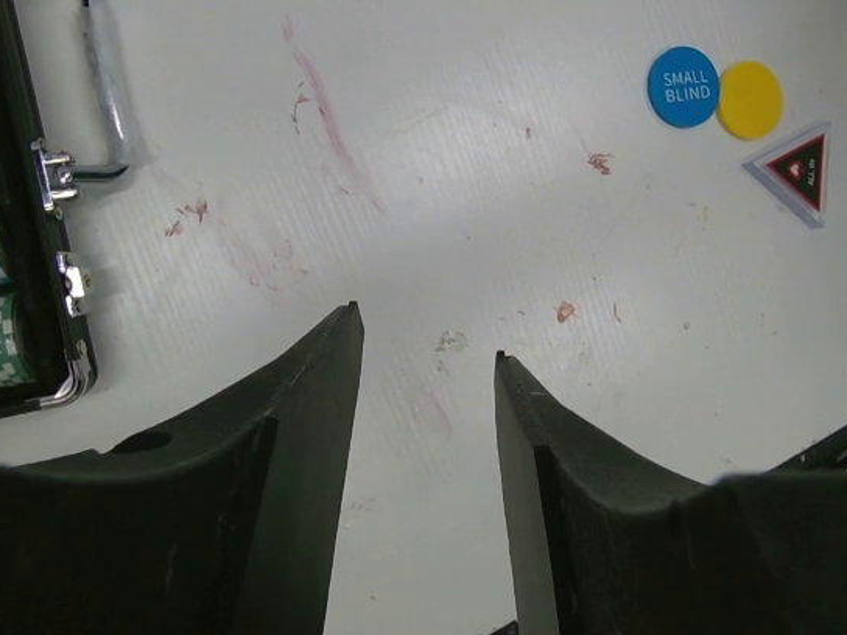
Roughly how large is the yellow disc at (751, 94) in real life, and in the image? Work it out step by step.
True size ≈ 5.1 cm
Endpoints: (747, 139), (755, 61)
Apparent size = √((755 − 747)² + (139 − 61)²) = 78 px
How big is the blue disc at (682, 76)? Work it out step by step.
True size ≈ 5.0 cm
Endpoints: (682, 47), (682, 128)
Apparent size = 128 − 47 = 81 px
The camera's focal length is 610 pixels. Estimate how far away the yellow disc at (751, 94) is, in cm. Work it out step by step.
Distance = focal length × true size ÷ apparent size = 610 × 5.1 ÷ 78 = 39.9 cm
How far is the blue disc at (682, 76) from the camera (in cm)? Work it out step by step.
Distance = focal length × true size ÷ apparent size = 610 × 5.0 ÷ 81 = 37.7 cm
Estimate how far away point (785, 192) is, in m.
0.395
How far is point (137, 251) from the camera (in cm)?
29.7
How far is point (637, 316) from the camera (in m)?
0.376
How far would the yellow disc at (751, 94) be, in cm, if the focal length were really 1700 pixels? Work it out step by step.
Distance = focal length × true size ÷ apparent size = 1700 × 5.1 ÷ 78 = 111.2 cm
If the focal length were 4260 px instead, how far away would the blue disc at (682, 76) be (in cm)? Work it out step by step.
Distance = focal length × true size ÷ apparent size = 4260 × 5.0 ÷ 81 = 263.0 cm
